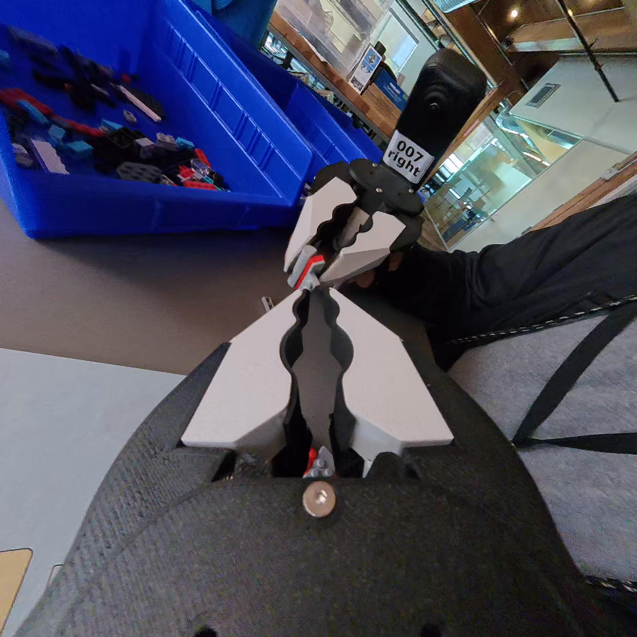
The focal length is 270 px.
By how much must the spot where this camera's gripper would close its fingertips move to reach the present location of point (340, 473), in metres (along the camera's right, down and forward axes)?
(0.015, 0.125, 0.034)

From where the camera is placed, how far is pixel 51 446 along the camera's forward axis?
0.379 feet

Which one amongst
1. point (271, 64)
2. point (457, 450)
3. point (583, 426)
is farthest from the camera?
point (271, 64)

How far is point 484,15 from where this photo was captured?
15.171ft

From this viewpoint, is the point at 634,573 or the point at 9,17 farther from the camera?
the point at 9,17

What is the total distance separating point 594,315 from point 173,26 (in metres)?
0.53

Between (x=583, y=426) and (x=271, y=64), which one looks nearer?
(x=583, y=426)

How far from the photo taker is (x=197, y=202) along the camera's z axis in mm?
193

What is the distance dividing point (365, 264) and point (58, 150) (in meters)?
0.25

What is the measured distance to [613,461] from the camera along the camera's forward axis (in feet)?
0.67

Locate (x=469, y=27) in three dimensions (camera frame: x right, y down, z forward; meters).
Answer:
(2.656, -5.101, 4.688)

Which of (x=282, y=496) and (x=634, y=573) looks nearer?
(x=282, y=496)

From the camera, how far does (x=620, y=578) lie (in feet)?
0.58

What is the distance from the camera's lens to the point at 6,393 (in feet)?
0.38

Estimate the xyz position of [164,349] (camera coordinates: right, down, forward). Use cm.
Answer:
(-9.8, 2.0, 16.9)

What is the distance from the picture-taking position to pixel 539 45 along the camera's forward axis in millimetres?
4199

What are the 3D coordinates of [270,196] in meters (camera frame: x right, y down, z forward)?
(-0.051, -0.130, 0.284)

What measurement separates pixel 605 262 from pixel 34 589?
460 millimetres

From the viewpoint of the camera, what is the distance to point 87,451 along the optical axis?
121 mm

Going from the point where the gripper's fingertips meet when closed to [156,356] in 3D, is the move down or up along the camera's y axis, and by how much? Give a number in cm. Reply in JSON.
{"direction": "down", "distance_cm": 3.9}

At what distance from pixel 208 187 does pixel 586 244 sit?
16.40 inches

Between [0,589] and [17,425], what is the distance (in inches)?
2.18

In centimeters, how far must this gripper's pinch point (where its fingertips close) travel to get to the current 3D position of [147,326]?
11.3

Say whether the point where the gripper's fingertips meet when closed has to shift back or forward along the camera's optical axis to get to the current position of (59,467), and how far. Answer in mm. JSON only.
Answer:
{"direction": "back", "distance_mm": 39}

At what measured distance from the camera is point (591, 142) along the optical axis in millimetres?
3621

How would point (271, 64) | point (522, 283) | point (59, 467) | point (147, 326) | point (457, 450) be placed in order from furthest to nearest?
point (271, 64) → point (522, 283) → point (147, 326) → point (59, 467) → point (457, 450)

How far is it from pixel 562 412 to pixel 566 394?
0.056ft
